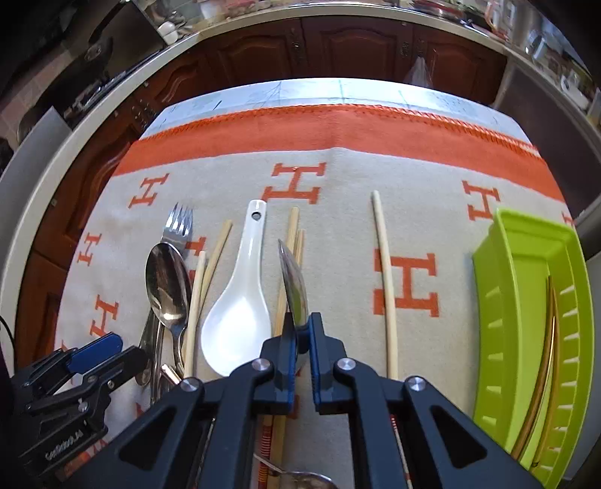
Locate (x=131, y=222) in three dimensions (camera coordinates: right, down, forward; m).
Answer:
(-0.184, -0.039, 0.198)

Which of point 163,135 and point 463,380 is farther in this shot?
point 163,135

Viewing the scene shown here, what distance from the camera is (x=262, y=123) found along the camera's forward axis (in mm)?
226

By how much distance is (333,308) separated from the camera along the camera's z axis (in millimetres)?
140

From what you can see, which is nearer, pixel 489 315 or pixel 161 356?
pixel 489 315

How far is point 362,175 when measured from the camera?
6.98 inches

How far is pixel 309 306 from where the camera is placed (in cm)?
14.2

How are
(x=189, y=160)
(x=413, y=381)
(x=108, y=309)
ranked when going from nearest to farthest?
(x=413, y=381) < (x=108, y=309) < (x=189, y=160)

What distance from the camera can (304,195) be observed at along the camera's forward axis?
0.577 ft

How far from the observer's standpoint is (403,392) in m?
0.07

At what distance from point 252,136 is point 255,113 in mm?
51

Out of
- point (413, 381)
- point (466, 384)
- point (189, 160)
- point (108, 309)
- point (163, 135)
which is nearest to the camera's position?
point (413, 381)

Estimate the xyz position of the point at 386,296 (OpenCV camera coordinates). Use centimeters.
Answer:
(5.3, 2.4, 13.6)

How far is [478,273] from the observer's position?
0.420ft

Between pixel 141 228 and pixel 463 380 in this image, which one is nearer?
pixel 463 380

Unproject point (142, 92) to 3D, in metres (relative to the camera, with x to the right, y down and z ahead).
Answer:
(-0.392, -0.411, 0.348)

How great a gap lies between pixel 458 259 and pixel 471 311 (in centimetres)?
3.9

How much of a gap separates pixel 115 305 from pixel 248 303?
142 millimetres

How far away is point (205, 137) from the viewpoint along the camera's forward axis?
0.768ft

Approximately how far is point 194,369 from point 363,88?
1.219 feet

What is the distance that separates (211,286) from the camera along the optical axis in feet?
0.52

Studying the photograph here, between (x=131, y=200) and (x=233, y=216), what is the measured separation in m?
0.16

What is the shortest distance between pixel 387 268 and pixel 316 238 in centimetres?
5.3
